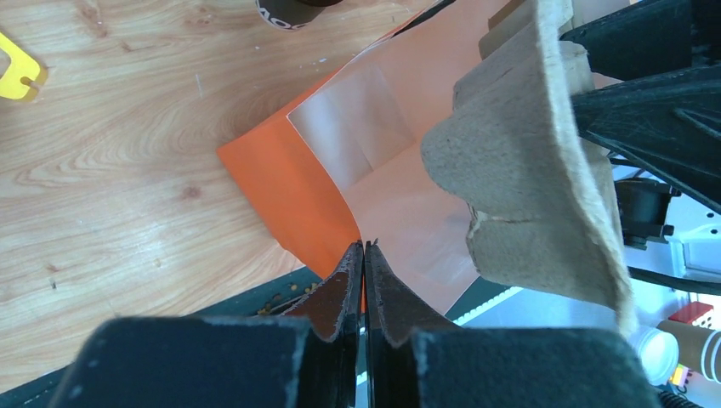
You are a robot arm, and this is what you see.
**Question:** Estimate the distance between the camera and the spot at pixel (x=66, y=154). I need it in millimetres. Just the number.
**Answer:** 320

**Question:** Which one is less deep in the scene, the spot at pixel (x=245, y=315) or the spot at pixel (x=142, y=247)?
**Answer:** spot at pixel (x=142, y=247)

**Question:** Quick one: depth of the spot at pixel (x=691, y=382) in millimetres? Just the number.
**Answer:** 699

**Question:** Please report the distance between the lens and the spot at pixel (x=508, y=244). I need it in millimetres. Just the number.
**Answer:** 136

